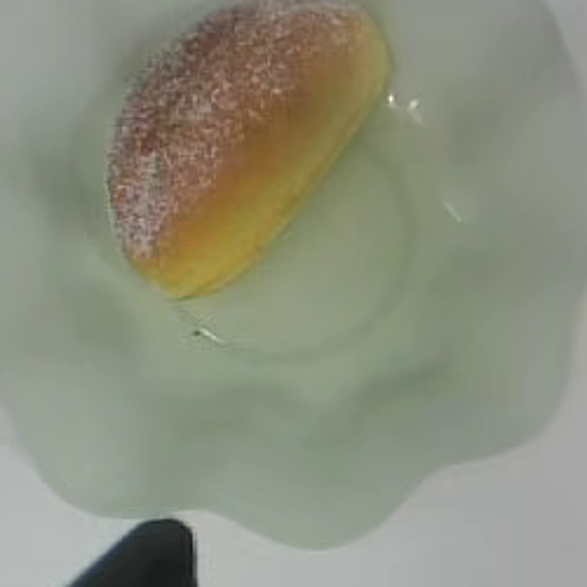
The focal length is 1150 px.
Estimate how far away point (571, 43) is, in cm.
44.1
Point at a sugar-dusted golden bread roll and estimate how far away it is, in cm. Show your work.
Location: (250, 109)
Endpoints: (130, 258), (330, 1)
Size in pixels = √((330 − 130)² + (258 − 1)²) = 326 px
True size ≈ 10.7 cm
Distance = focal length × true size / size in pixels = 1150 × 10.7 / 326 = 37.7 cm
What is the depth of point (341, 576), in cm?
39.4
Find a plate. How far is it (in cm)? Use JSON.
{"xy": [395, 339], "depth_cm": 40.9}
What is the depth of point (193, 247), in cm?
36.3
